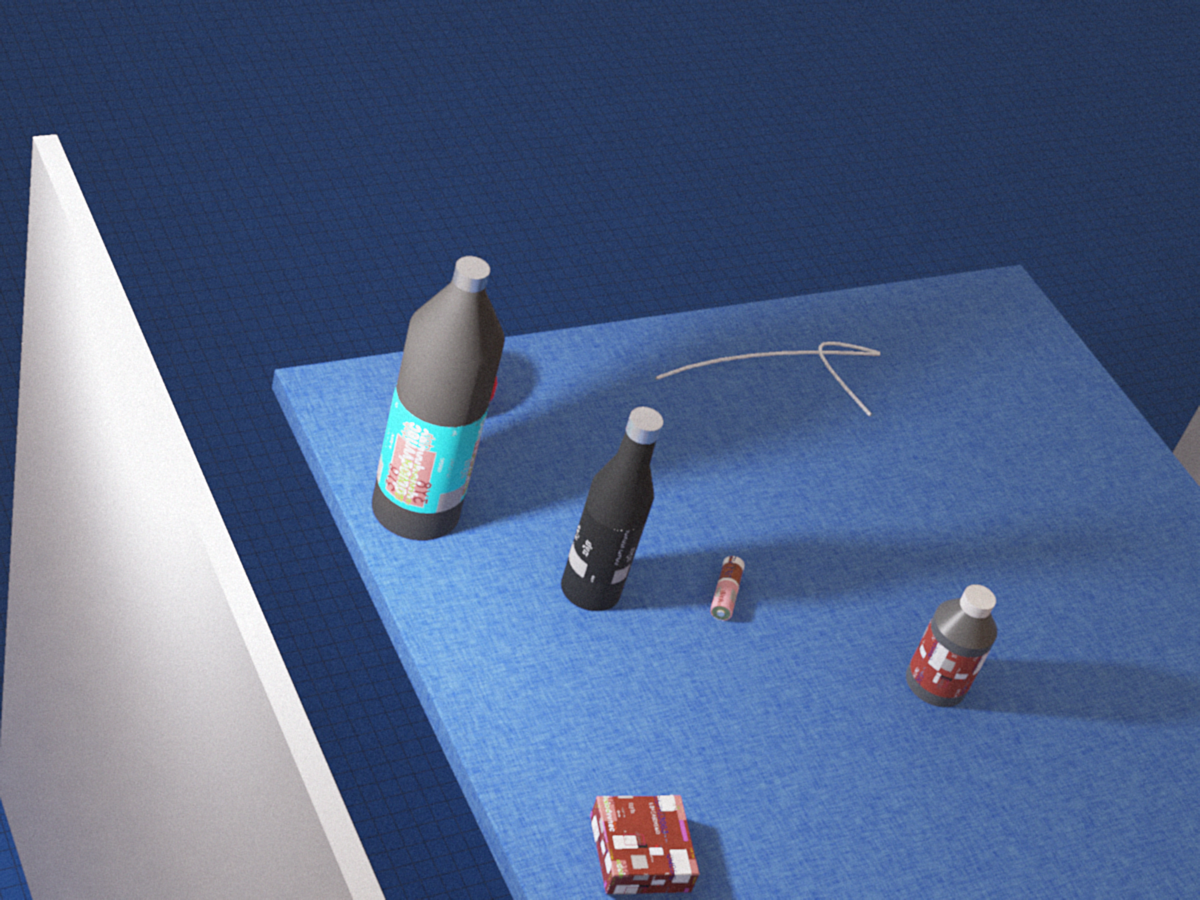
(1) From this vantage point, how far off is the surface at (377, 805)? Report lengths in metres. Leave out the unit.
Solution: 2.67
(2) I want to know how far the bottle at (439, 408) is from the camera. Report lengths in metres. Leave out the unit.
Solution: 1.99
(3) Between the bottle at (439, 408) and the battery at (727, 588), how far is it? Report lengths in metres. Leave out the unit.
Solution: 0.35
(4) distance from camera to the battery at (727, 588)? Report lengths in metres. Leave out the unit.
Solution: 2.13
